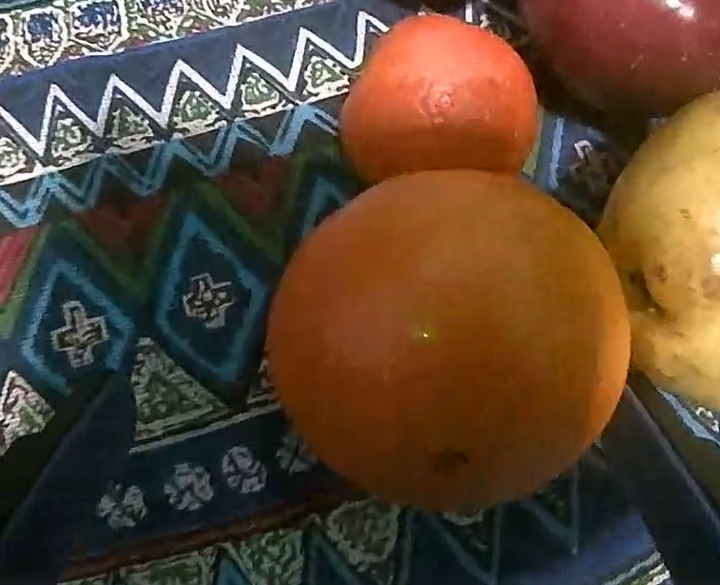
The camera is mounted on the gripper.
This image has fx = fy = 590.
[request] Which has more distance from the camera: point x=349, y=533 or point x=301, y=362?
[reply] point x=349, y=533
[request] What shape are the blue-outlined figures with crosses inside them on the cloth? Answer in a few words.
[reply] Diamonds
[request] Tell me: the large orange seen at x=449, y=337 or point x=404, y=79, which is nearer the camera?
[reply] large orange seen at x=449, y=337
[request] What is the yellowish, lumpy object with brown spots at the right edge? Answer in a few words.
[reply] Probably a potato
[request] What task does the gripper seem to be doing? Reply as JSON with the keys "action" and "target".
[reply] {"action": "grasping", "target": "large orange fruit"}
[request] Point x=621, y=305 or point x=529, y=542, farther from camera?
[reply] point x=529, y=542
